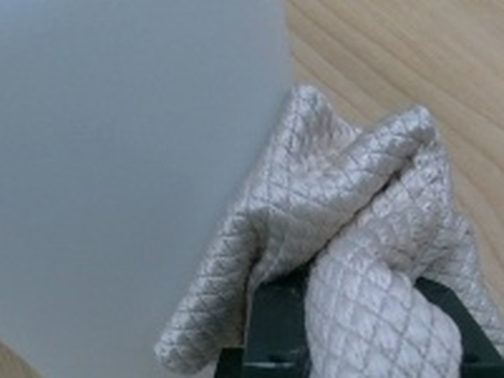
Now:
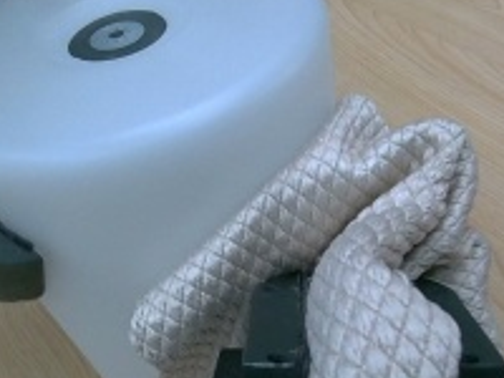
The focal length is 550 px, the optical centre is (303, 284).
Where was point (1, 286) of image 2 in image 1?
moved
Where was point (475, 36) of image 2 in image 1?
out of view
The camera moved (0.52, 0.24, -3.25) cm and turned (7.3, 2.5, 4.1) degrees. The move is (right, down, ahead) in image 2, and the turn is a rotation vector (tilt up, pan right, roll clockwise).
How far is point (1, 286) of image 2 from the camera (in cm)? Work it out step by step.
Same point in image 1: it moved, so can't triangulate
Depth by eye ≈ 9.7 cm
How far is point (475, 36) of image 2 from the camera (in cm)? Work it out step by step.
Same point in image 1: out of view, so can't triangulate
Depth by eye ≈ 30.9 cm
